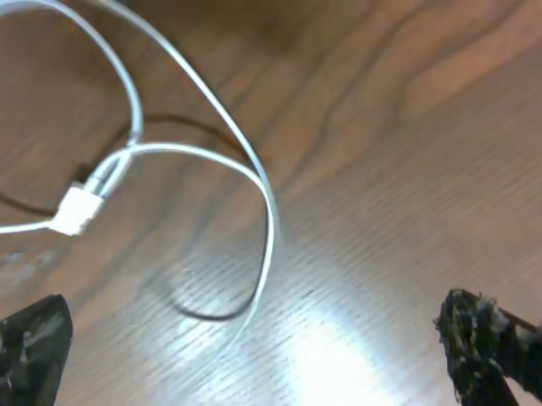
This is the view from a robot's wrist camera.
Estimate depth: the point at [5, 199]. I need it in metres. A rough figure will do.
0.17 m

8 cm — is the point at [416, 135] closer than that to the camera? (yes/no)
no

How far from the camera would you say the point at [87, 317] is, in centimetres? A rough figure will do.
19 cm

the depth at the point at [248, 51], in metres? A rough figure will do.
0.17 m

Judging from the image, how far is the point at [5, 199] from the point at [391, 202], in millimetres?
193 mm

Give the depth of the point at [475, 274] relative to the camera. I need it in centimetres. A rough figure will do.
21 cm

